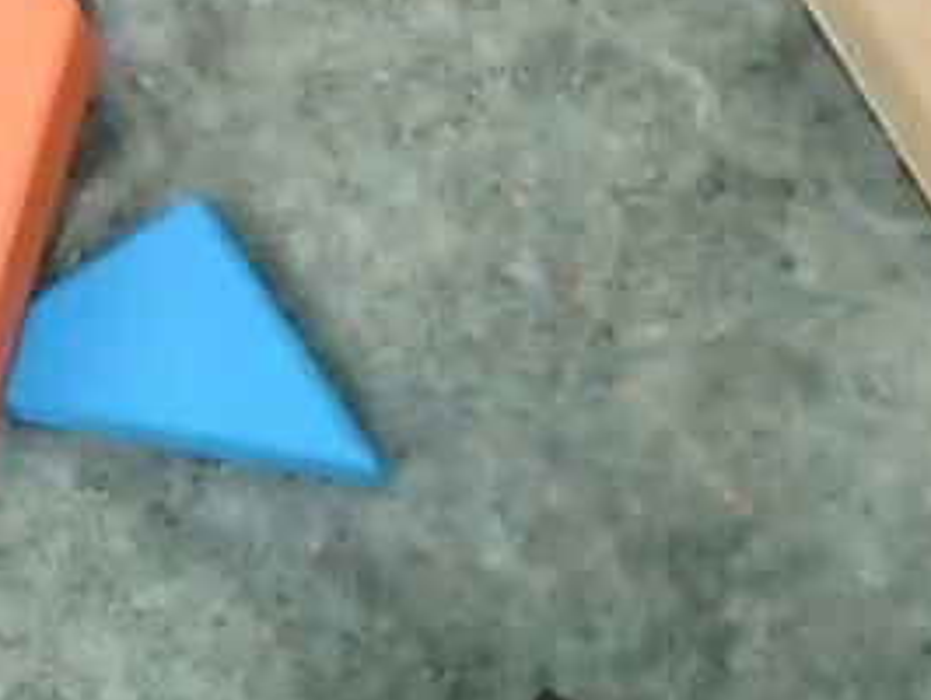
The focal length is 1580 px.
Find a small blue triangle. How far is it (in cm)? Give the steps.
Location: (166, 348)
Edges: (192, 454), (232, 244)
Apparent span = √((232 − 192)² + (454 − 244)²) = 214 px
Actual span ≈ 2.1 cm
Distance from the camera = focal length × actual span ÷ apparent span = 1580 × 2.1 ÷ 214 = 15.5 cm
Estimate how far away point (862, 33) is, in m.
0.160
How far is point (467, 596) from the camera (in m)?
0.153
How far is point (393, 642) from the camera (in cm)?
15.2
